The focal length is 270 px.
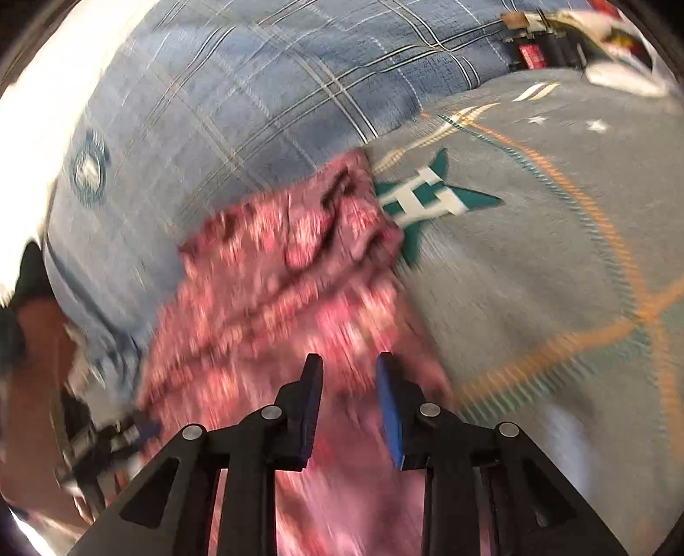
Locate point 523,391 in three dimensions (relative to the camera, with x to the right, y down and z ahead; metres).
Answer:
(0.066, 0.040, 0.073)

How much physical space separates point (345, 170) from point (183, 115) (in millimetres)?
258

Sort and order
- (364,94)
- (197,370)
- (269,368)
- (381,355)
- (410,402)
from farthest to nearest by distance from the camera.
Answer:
(364,94) > (197,370) > (269,368) > (381,355) > (410,402)

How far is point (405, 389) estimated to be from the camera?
0.281 feet

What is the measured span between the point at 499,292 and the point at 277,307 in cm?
13.2

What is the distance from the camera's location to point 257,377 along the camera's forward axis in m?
0.15

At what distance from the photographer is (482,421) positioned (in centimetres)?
7.7

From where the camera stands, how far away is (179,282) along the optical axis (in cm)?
39.6

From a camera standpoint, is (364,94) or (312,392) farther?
(364,94)

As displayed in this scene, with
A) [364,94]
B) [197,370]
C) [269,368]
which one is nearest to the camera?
[269,368]

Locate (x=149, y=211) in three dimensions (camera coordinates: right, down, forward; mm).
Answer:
(-299, -107, 328)

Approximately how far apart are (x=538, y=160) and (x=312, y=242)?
0.15 meters

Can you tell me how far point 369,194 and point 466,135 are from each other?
87 millimetres

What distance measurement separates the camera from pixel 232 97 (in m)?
0.27

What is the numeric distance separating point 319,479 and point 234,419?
0.254 feet

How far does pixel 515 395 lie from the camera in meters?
0.07

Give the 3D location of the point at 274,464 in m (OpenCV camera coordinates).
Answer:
(-0.019, 0.052, 0.060)

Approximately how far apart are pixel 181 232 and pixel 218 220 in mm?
80

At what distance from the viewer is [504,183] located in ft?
0.39

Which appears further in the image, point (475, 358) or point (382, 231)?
point (382, 231)

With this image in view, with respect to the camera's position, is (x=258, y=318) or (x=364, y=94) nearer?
(x=258, y=318)

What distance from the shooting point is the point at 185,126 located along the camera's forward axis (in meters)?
0.27

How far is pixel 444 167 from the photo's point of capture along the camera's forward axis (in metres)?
0.15
